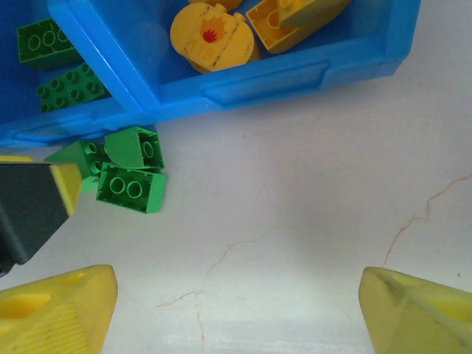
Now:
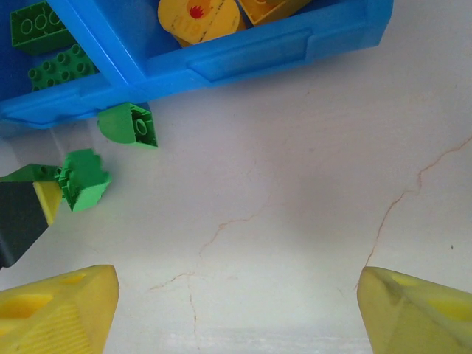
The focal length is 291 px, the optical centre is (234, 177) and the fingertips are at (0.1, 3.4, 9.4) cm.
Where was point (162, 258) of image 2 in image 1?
[170, 276]
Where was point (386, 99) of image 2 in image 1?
[397, 126]
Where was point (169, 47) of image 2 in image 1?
[181, 70]
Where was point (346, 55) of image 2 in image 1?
[360, 83]
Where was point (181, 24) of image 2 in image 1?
[194, 48]
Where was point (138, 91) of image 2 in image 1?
[150, 116]
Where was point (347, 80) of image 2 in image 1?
[359, 106]
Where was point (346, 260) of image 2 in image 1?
[354, 285]
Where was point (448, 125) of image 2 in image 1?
[457, 155]
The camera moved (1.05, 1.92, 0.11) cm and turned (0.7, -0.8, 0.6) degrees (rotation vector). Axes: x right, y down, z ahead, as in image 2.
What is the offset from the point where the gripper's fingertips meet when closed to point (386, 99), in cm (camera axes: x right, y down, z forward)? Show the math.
Same point in image 1: (397, 126)
Lens distortion: small
With the camera's turn undone = (397, 126) rotated by (-0.7, 0.8, -0.6) degrees = (401, 128)
Disparity in y = 128 - 99 = 29 px
Pixels from centre = 128 - 177 = -49 px
Depth = (focal length * move down - pixels from centre * move ahead) / disparity = (291 * 1.92 - (-49) * 0.11) / 29 = (558.72 - (-5.39)) / 29 = 564.11 / 29 = 19.5 cm
Right of the camera = (x - centre x) * depth / focal length = (386 - 234) * 19.5 / 291 = 10.2 cm
Down from the camera = (y - centre y) * depth / focal length = (99 - 177) * 19.5 / 291 = -5.2 cm
From the fingertips = (right, down, depth) - fingertips = (10.2, -5.2, 19.5) - (0.1, 3.4, 9.4) = (10.1, -8.6, 10.1) cm
Would the fingertips close on that exact spot? no
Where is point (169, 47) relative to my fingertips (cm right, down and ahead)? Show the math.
Same point in image 1: (181, 70)
Lens distortion: small
With the camera's turn undone = (181, 70) rotated by (-0.7, 0.8, -0.6) degrees = (184, 75)
Disparity in y = 75 - 47 = 28 px
Pixels from centre = 75 - 177 = -102 px
Depth = (focal length * move down - pixels from centre * move ahead) / disparity = (291 * 1.92 - (-102) * 0.11) / 28 = (558.72 - (-11.22)) / 28 = 569.94 / 28 = 20.4 cm
Right of the camera = (x - centre x) * depth / focal length = (169 - 234) * 20.4 / 291 = -4.6 cm
Down from the camera = (y - centre y) * depth / focal length = (47 - 177) * 20.4 / 291 = -9.1 cm
From the fingertips = (right, down, depth) - fingertips = (-4.6, -9.1, 20.4) - (0.1, 3.4, 9.4) = (-4.7, -12.5, 11.0) cm
Would the fingertips close on that exact spot? no
